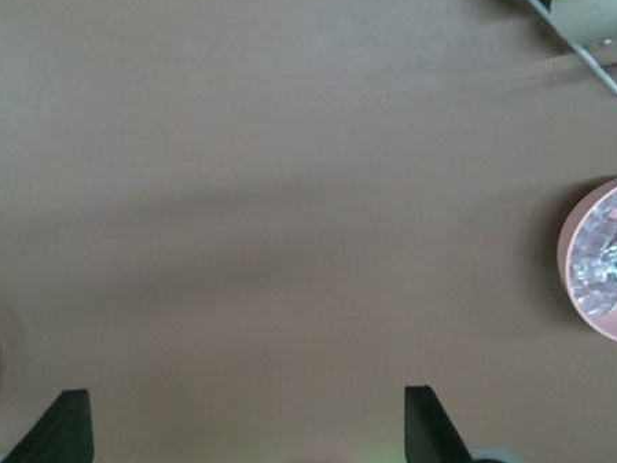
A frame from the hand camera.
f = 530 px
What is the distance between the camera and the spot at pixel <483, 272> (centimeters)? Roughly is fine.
68
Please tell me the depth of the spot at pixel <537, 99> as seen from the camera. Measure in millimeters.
628
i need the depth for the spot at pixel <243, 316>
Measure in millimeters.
710
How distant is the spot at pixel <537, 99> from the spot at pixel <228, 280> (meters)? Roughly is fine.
0.44
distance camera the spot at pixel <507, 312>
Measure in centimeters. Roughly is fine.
70
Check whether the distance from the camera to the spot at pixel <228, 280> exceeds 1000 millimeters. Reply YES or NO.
NO
